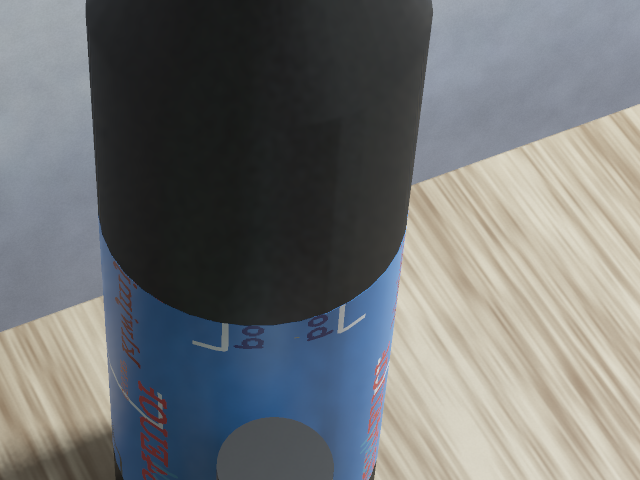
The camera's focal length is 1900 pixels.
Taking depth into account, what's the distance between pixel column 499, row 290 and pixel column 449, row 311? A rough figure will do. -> Close to 2 cm.
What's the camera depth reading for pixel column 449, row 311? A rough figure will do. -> 72 cm from the camera.
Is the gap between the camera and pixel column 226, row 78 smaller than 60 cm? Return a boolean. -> true
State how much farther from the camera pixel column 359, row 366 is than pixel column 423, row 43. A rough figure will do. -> Roughly 8 cm.
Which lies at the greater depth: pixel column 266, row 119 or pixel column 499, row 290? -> I think pixel column 499, row 290.
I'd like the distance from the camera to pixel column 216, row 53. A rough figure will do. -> Approximately 45 cm.
